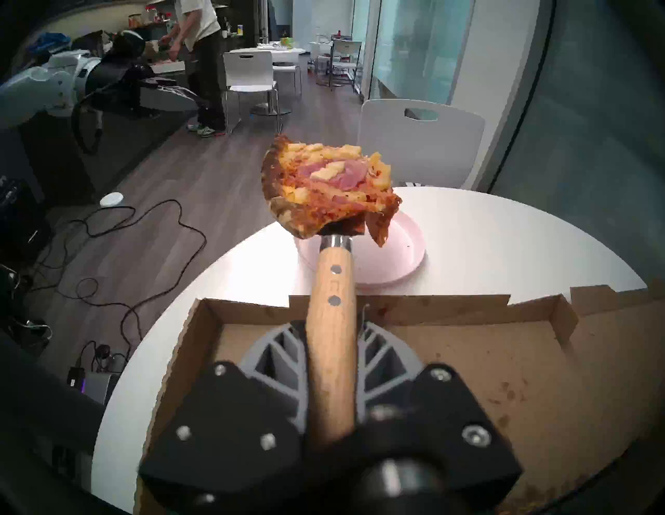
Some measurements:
For this photo, is point (113, 215) or point (388, 44) closer to the camera? Answer: point (113, 215)
Report the depth difference of point (384, 121) with respect to point (537, 440). Answer: 2.2 ft
Work out which of point (437, 18) and point (195, 69) is closer to the camera. Answer: point (437, 18)
How far into the scene is point (417, 16), counting from the camera? Answer: 6.3 ft
Between point (417, 16) and point (113, 215), how far is it? Answer: 9.9 ft
